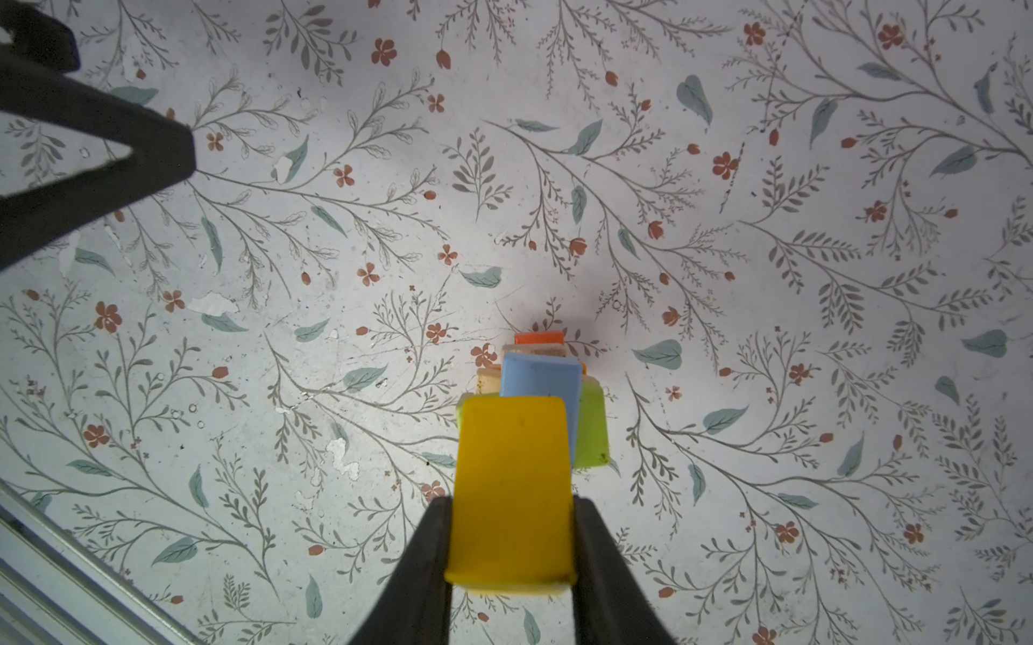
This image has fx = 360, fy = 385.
Input: With pixel rows counted downward from the top edge, which has the larger row number, the yellow block near <511, 545> or the blue block near <536, 374>?
Output: the yellow block
Input: If the gripper traveled in a straight line from the camera to each object, which trip would be shorter, the blue block near <536, 374> or the yellow block near <511, 545>?
Output: the yellow block
